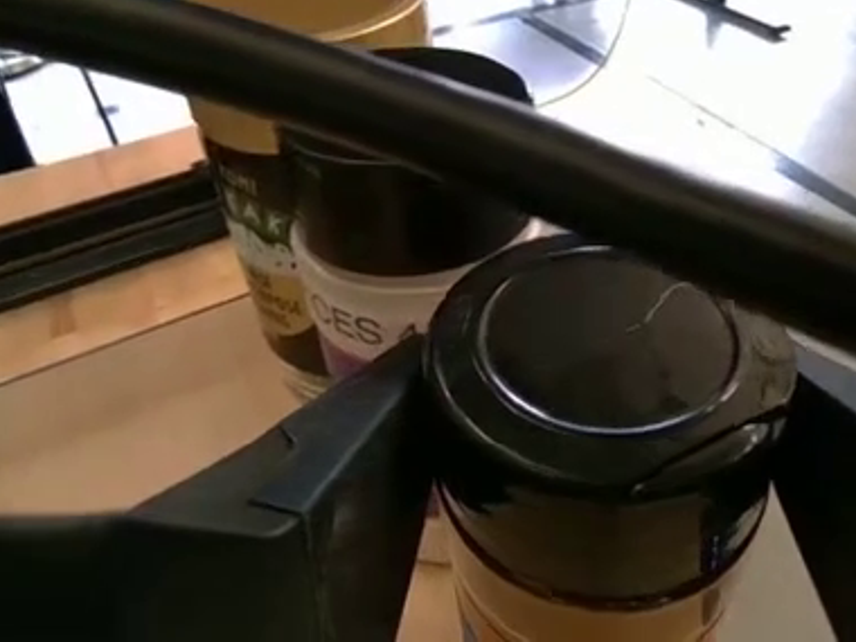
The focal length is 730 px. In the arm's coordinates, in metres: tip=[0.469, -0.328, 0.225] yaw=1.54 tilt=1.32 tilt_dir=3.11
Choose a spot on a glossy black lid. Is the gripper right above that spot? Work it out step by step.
Glossy black lid: pixel (602, 372)
Spot straight below the gripper: (601, 364)
Gap right in the image ~ -0.001 m
Gap up in the image ~ -0.018 m
Image right, in the arm's axes = (cos(yaw), sin(yaw)) = (cos(1.54), sin(1.54)) = (0.031, 1.000)
Image up, in the arm's axes = (-sin(yaw), cos(yaw)) = (-1.000, 0.031)
Move = gap right * image right + gap up * image up = -0.001 * (0.031, 1.000) + (-0.018) * (-1.000, 0.031) = (0.018, -0.002) m
Target = tip + move = (0.469, -0.328) + (0.018, -0.002) = (0.487, -0.330) m
Length of the move = sqrt(0.018**2 + (-0.002)**2) = 0.018 m
Lined up (within 0.02 m)? 0.018 < 0.02, so yes
